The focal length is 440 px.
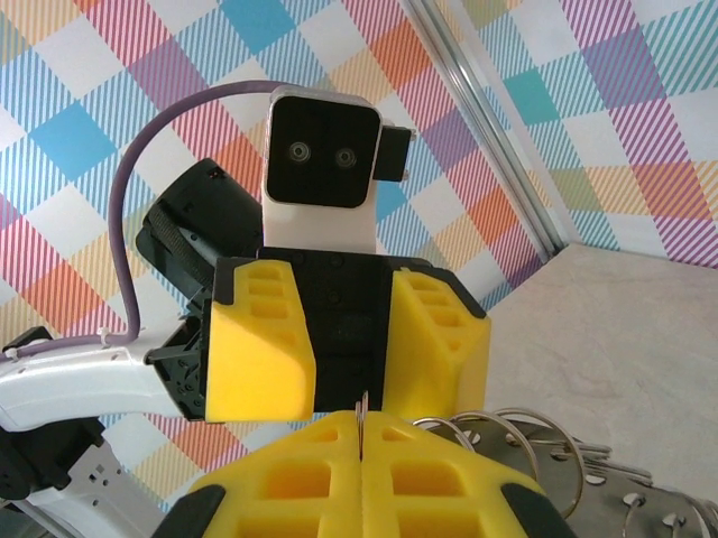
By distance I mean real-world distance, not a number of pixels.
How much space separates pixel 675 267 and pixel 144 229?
70.6cm

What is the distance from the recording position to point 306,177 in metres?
0.18

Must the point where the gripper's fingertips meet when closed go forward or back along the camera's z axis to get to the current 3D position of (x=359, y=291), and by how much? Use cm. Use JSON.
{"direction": "forward", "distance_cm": 9.1}

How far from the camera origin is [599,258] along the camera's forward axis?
29.95 inches

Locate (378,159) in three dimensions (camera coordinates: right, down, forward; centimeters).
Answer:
(1.0, -4.5, 17.8)

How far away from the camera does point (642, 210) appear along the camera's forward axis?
64.9cm

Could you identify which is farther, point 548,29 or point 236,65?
point 236,65

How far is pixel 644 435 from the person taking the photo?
18.36 inches

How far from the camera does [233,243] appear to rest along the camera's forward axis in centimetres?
24.0

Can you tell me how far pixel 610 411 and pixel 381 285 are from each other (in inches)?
18.40

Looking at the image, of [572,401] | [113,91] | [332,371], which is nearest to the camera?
[332,371]

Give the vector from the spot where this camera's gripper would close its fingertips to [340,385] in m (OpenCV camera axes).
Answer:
(-0.007, 0.013, 0.091)

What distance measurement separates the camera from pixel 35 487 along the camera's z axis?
1.236 feet

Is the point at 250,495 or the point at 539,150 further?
the point at 539,150

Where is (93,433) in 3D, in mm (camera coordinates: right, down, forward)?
(-252, 157, 422)

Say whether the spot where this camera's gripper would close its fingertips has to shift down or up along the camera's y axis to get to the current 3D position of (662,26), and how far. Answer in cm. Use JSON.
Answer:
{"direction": "up", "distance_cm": 29.3}

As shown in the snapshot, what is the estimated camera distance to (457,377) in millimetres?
115

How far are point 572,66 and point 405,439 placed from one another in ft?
2.16

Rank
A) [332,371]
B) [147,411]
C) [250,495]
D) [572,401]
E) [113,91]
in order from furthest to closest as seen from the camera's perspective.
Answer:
[113,91] → [572,401] → [147,411] → [332,371] → [250,495]

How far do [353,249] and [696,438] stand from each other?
1.491 feet

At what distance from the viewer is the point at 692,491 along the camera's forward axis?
401 mm

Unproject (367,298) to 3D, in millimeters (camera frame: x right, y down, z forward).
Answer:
(6, 12, 185)

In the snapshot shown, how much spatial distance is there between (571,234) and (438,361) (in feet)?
2.72

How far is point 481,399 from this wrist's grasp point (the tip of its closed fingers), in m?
0.05

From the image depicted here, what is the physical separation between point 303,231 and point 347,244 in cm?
2.0

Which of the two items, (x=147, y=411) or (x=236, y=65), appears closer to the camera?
(x=147, y=411)

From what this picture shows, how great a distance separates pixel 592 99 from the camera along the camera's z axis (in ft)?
1.96
